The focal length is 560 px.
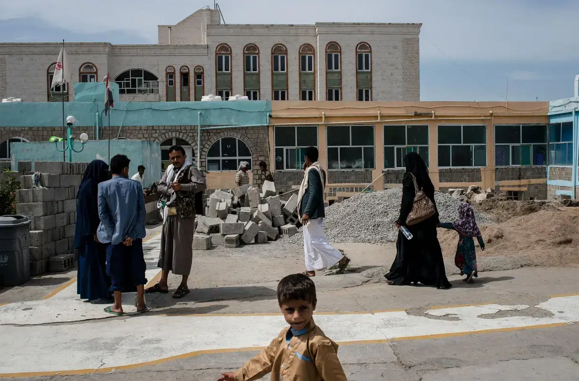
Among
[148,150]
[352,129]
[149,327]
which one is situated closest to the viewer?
[149,327]

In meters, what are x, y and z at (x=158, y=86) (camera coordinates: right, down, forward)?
(-9.83, -7.80, 42.16)

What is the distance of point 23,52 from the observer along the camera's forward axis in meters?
41.8

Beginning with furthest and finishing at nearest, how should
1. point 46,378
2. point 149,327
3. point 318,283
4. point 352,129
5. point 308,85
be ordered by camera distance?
1. point 308,85
2. point 352,129
3. point 318,283
4. point 149,327
5. point 46,378

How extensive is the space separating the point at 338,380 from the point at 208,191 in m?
21.1

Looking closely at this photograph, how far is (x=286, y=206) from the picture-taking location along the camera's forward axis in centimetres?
1348

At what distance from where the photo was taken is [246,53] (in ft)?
138

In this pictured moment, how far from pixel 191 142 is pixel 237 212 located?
11809mm

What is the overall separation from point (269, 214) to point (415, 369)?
9185 millimetres

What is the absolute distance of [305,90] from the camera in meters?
43.1

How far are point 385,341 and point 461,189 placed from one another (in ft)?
54.2

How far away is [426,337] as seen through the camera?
15.7ft

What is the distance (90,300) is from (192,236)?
1.33 metres

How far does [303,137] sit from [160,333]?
19.5 meters

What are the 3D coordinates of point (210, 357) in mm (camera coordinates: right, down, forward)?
(-620, 1305, 4387)

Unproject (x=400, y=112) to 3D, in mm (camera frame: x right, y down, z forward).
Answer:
(4693, -3303, 23812)

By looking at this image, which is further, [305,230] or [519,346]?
[305,230]

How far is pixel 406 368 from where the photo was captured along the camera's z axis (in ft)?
13.4

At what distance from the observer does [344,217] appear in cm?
1340

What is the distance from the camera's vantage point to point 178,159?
21.8ft

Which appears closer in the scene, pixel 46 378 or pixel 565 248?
pixel 46 378

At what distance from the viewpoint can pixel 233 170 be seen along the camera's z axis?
24438 mm

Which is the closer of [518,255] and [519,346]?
[519,346]
